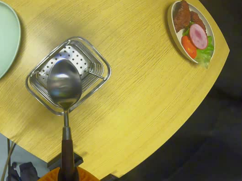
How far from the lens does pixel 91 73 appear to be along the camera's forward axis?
0.882ft

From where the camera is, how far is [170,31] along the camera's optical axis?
327 millimetres

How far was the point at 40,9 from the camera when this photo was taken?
0.711 ft

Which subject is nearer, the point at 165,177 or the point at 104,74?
the point at 104,74

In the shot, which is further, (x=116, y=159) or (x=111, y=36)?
(x=116, y=159)

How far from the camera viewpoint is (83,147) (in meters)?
0.306

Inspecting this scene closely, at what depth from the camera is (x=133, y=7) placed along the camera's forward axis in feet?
0.934

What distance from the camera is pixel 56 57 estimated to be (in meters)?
0.236

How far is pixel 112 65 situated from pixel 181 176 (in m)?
0.552

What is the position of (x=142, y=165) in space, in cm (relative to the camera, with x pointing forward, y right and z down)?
(39.1, 8.2, 24.3)

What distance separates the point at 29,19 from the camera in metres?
0.213

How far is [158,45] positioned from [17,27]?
282mm

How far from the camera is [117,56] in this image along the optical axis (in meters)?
0.290

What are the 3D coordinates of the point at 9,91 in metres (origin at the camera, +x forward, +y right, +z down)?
(0.224, -0.206, -0.004)

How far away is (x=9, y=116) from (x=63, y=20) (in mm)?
246

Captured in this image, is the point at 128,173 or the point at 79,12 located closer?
the point at 79,12

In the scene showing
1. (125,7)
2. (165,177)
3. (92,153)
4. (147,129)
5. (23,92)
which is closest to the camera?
(23,92)

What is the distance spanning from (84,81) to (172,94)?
8.51 inches

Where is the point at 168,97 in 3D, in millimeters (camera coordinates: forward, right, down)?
(359, 120, 16)

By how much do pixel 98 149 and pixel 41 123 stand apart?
152 mm

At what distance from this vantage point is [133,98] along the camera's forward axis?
0.322 metres

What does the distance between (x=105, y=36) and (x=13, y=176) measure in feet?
2.682

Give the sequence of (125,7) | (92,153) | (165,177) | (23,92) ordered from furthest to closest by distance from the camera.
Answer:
1. (165,177)
2. (92,153)
3. (125,7)
4. (23,92)
